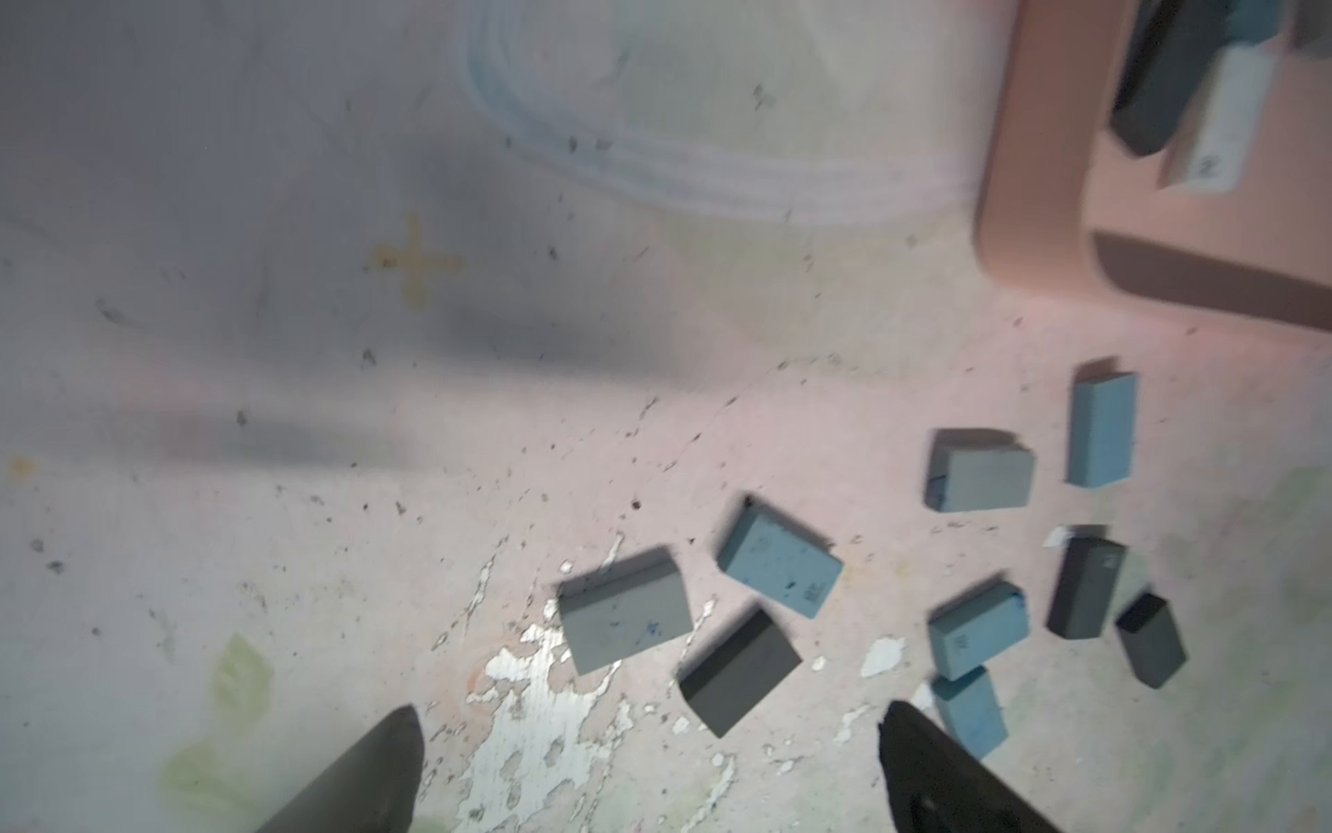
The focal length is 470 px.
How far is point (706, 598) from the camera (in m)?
0.177
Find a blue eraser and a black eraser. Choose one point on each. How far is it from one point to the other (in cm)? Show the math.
Blue eraser: pixel (1101, 428), depth ≈ 20.0 cm
Black eraser: pixel (737, 668), depth ≈ 17.7 cm
Gap in the image plane ≈ 18.2 cm
Depth gap = 20.0 − 17.7 = 2.3 cm
Distance = √(gap in the image plane² + depth gap²) = √(18.2² + 2.3²) = 18.3 cm
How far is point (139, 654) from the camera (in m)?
0.133
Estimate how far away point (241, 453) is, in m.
0.130
